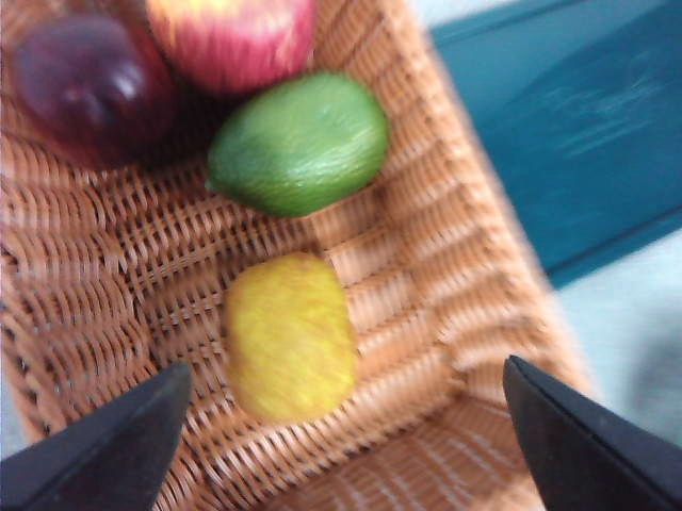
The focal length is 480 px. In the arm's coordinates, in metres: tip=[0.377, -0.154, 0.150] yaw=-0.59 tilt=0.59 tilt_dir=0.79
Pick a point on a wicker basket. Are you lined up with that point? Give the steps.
Wicker basket: at (427, 267)
Going straight down, the gripper lands at: (330, 370)
Gap right in the image ≈ 0.051 m
Gap up in the image ≈ 0.048 m
Image right, in the arm's axes = (cos(yaw), sin(yaw)) = (cos(-0.59), sin(-0.59)) = (0.831, -0.556)
Image up, in the arm's axes = (-sin(yaw), cos(yaw)) = (0.556, 0.831)
Move = gap right · image right + gap up · image up = 0.051 · (0.831, -0.556) + 0.048 · (0.556, 0.831) = (0.069, 0.012) m
Goal = tip + move = (0.377, -0.154) + (0.069, 0.012) = (0.446, -0.142) m
Length of the move = √(0.069² + 0.012²) = 0.070 m
Lined up (within 0.02 m)? 0.070 ≥ 0.02, so no
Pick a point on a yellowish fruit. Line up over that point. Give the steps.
Yellowish fruit: at (291, 336)
Going straight down, the gripper lands at: (330, 370)
Gap right in the image ≈ -0.016 m
Gap up in the image ≈ 0.012 m
Image right, in the arm's axes = (cos(yaw), sin(yaw)) = (cos(-0.59), sin(-0.59)) = (0.831, -0.556)
Image up, in the arm's axes = (-sin(yaw), cos(yaw)) = (0.556, 0.831)
Move = gap right · image right + gap up · image up = -0.016 · (0.831, -0.556) + 0.012 · (0.556, 0.831) = (-0.007, 0.019) m
Goal = tip + move = (0.377, -0.154) + (-0.007, 0.019) = (0.370, -0.135) m
Length of the move = √((-0.007)² + 0.019²) = 0.02025 m
Lined up before the move (within 0.02 m)? 0.02025 ≥ 0.02, so no
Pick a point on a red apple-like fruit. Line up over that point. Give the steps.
Red apple-like fruit: at (230, 37)
Going straight down, the gripper lands at: (330, 370)
Gap right in the image ≈ -0.041 m
Gap up in the image ≈ 0.126 m
Image right, in the arm's axes = (cos(yaw), sin(yaw)) = (cos(-0.59), sin(-0.59)) = (0.831, -0.556)
Image up, in the arm's axes = (-sin(yaw), cos(yaw)) = (0.556, 0.831)
Move = gap right · image right + gap up · image up = -0.041 · (0.831, -0.556) + 0.126 · (0.556, 0.831) = (0.036, 0.128) m
Goal = tip + move = (0.377, -0.154) + (0.036, 0.128) = (0.413, -0.026) m
Length of the move = √(0.036² + 0.128²) = 0.133 m
Lined up before the move (within 0.02 m)? 0.133 ≥ 0.02, so no
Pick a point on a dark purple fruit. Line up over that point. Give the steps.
Dark purple fruit: at (92, 85)
Going straight down, the gripper lands at: (330, 370)
Gap right in the image ≈ -0.091 m
Gap up in the image ≈ 0.104 m
Image right, in the arm's axes = (cos(yaw), sin(yaw)) = (cos(-0.59), sin(-0.59)) = (0.831, -0.556)
Image up, in the arm's axes = (-sin(yaw), cos(yaw)) = (0.556, 0.831)
Move = gap right · image right + gap up · image up = -0.091 · (0.831, -0.556) + 0.104 · (0.556, 0.831) = (-0.018, 0.137) m
Goal = tip + move = (0.377, -0.154) + (-0.018, 0.137) = (0.359, -0.017) m
Length of the move = √((-0.018)² + 0.137²) = 0.138 m
Lined up before the move (within 0.02 m)? 0.138 ≥ 0.02, so no
